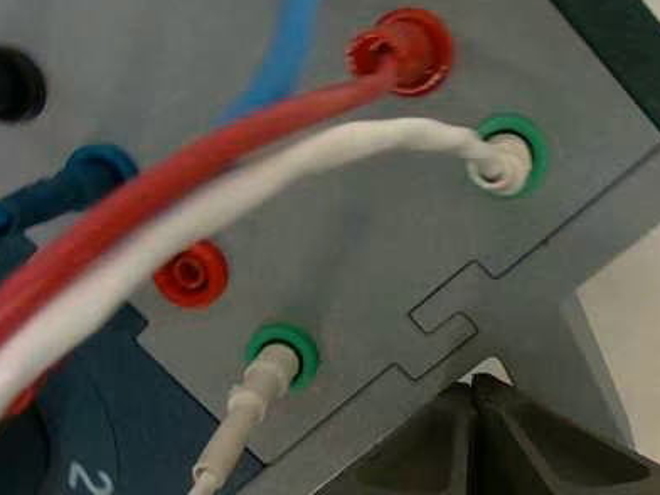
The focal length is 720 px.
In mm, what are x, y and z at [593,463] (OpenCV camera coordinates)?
(35, 29, 91)

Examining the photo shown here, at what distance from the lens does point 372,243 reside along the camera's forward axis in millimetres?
125

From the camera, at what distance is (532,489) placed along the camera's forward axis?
90mm

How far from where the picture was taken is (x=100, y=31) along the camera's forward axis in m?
0.128

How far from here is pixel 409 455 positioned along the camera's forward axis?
9.7 cm

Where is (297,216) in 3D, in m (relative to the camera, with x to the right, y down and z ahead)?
(-0.005, -0.005, 0.127)

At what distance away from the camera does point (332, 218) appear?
126 millimetres

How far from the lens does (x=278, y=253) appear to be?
13.0 centimetres

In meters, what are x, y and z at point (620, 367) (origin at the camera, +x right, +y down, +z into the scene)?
(0.087, 0.036, 0.203)

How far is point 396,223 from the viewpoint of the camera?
12.2 centimetres

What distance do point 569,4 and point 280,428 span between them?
0.304 feet

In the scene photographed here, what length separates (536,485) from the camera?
0.088 meters

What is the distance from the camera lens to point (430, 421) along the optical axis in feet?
0.365
